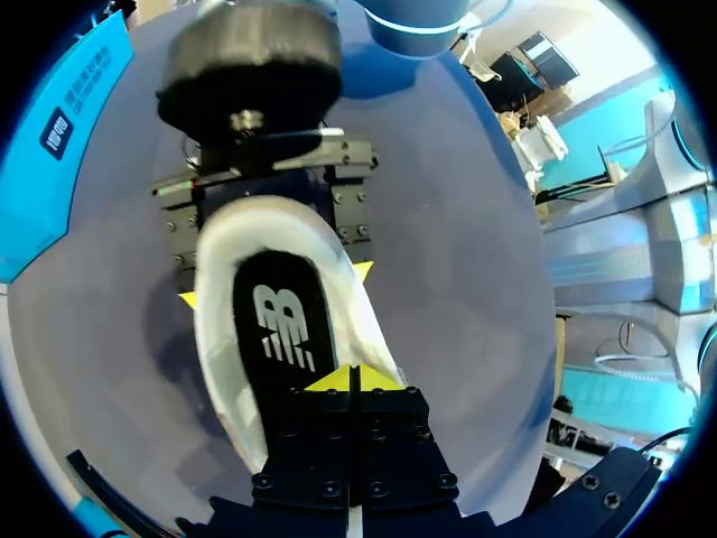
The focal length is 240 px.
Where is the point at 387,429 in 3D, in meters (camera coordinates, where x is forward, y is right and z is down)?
(0.067, 0.010, 0.052)

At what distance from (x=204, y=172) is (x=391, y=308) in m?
0.17

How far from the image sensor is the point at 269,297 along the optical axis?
0.439 ft

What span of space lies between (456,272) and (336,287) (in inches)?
6.62

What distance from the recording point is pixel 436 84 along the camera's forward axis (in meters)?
0.26

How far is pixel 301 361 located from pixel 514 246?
28.9 centimetres

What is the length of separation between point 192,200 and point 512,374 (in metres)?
0.37

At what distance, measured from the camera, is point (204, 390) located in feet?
0.48

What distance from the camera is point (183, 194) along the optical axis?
0.10m

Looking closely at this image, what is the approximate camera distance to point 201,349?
8.2 centimetres

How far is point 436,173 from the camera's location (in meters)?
0.23

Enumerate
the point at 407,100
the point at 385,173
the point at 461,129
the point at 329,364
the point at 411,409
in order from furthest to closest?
1. the point at 461,129
2. the point at 407,100
3. the point at 385,173
4. the point at 329,364
5. the point at 411,409

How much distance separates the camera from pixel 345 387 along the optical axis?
0.09m

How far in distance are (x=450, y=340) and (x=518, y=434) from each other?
0.824ft

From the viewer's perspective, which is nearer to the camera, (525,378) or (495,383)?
(495,383)

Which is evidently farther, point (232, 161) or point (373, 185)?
point (373, 185)

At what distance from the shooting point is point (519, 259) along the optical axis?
0.26 m

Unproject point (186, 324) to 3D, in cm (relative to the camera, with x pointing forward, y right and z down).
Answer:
(14.9, -13.4, 3.9)

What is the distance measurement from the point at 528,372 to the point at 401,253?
10.47 inches

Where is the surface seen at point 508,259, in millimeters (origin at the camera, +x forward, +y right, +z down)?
(254, 191, -19)

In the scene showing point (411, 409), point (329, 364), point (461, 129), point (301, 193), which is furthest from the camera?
point (461, 129)

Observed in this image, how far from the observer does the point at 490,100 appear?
1.55 m

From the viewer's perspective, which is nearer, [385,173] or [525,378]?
[385,173]
